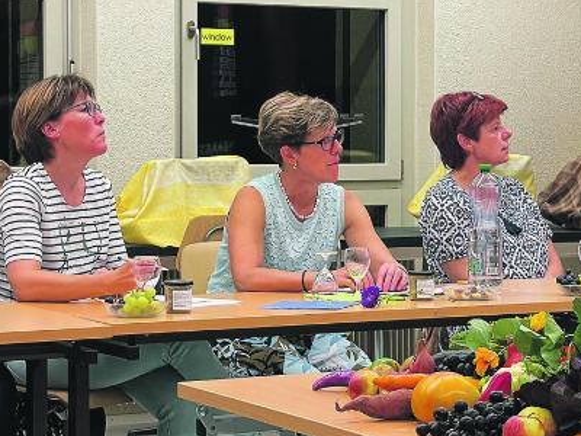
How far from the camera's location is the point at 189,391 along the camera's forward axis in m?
3.35

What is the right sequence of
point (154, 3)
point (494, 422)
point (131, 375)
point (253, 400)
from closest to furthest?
point (494, 422) → point (253, 400) → point (131, 375) → point (154, 3)

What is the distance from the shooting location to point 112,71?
6.99 meters

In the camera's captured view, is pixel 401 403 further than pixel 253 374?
No

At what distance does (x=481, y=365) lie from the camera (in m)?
2.80

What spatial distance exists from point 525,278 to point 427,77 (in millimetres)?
2217

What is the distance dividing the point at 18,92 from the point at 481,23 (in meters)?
2.07

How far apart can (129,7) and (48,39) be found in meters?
0.36

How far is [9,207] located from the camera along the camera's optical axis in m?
4.68

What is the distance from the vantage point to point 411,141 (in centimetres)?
776

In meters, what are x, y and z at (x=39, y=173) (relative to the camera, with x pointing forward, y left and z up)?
(4.79, 0.69, 0.12)

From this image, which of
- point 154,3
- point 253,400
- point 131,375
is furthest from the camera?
point 154,3

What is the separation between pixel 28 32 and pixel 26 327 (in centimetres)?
329

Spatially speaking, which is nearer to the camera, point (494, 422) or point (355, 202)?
point (494, 422)

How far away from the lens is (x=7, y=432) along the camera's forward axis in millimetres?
4476

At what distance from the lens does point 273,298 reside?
480 centimetres

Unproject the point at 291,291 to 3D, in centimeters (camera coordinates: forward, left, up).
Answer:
(498, 0, -21)

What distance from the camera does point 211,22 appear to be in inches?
290

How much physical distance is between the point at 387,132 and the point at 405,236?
818mm

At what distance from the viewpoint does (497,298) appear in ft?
16.0

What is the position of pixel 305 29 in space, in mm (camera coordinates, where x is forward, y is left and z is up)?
(7603, -67, 821)

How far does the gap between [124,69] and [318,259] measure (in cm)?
212

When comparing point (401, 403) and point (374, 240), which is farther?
point (374, 240)
